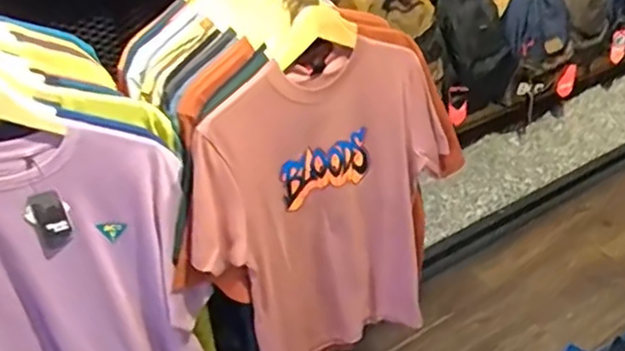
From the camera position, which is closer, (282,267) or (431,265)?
(282,267)

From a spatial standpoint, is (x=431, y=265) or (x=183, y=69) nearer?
(x=183, y=69)

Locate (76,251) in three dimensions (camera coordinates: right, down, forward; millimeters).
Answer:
(-367, 121, 1044)

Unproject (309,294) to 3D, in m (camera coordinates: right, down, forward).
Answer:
(-0.003, 0.239, 1.263)

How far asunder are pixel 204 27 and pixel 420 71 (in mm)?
383

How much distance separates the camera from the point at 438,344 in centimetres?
184.7

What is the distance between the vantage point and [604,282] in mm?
1963

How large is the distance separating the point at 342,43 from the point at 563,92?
1.622m

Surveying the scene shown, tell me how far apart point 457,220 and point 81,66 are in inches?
55.09

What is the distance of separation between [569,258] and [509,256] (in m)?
0.209

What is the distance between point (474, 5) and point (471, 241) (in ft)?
2.570

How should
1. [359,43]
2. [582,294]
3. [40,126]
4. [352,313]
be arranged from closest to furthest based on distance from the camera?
1. [40,126]
2. [359,43]
3. [352,313]
4. [582,294]

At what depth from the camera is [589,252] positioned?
2.063 meters

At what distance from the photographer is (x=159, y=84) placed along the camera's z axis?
3.694ft

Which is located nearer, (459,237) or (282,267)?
(282,267)

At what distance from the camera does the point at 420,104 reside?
3.791ft

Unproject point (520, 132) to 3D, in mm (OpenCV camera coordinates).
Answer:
(858, -179, 2504)

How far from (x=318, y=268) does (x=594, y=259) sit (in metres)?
1.252

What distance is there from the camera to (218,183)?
38.10 inches

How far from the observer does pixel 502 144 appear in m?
2.456

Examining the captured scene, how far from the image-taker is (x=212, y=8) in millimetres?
1111

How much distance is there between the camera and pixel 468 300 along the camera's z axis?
1.958 m

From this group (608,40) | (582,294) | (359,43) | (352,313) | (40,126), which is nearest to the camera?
(40,126)
